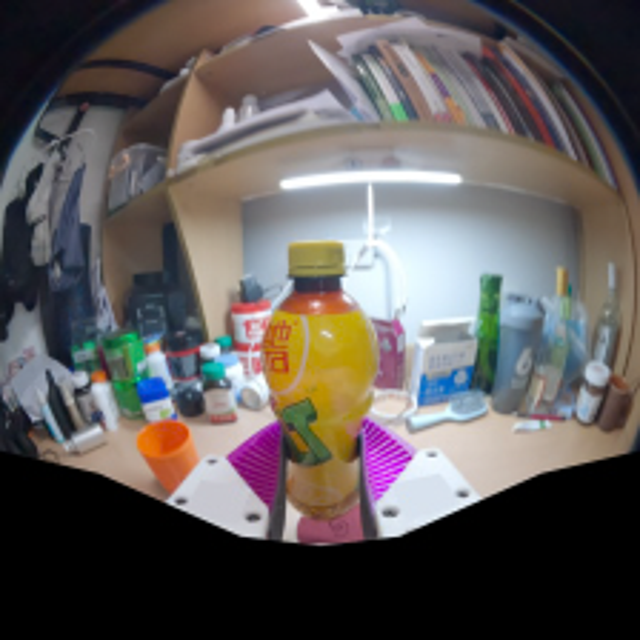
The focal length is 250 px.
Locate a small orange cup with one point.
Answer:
[167,452]

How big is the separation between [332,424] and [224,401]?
1.186 ft

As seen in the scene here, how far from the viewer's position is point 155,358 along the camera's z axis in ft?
1.433

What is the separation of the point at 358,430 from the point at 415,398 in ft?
1.245

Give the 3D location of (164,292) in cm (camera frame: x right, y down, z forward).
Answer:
(-42.5, -7.0, 57.5)

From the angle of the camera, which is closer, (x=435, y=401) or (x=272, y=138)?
(x=272, y=138)

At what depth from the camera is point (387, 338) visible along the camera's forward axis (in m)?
0.477

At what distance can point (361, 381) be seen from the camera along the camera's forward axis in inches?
3.67

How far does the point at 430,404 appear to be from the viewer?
1.430ft

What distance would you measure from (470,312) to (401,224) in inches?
12.08

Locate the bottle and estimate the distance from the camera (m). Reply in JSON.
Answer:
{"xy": [324, 387], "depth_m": 0.089}

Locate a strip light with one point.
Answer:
(372,181)

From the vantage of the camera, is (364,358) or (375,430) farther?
(375,430)

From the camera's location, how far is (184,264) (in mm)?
806

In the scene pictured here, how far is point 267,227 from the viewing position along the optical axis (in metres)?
0.728

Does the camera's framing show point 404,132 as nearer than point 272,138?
Yes

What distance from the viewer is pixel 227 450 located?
33.8 centimetres

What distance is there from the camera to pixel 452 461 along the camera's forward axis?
0.278 meters

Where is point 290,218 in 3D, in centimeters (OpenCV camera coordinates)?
(-9.4, -29.7, 69.8)

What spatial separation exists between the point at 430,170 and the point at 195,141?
42.8 centimetres
